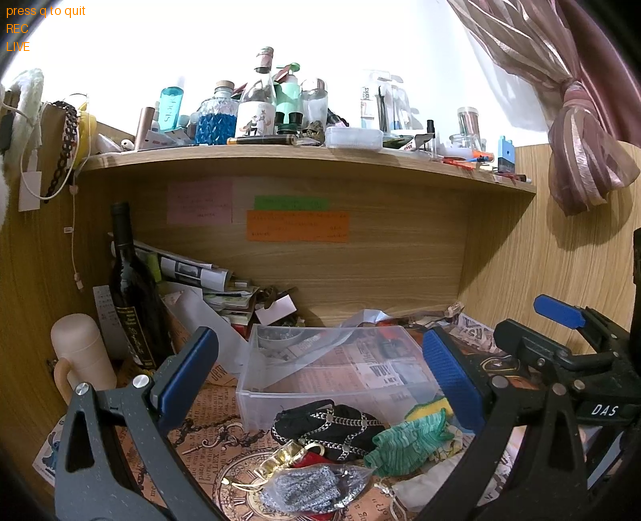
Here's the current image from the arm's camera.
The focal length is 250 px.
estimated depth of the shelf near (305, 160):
272 mm
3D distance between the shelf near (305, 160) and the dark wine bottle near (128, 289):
273 mm
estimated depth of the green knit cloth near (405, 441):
181 mm
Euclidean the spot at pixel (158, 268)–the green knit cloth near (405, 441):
398 mm
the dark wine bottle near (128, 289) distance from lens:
241 mm
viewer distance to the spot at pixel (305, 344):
423 mm
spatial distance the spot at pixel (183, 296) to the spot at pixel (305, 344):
226 mm
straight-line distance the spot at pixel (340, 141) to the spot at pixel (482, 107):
519 mm
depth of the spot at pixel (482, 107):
441 mm
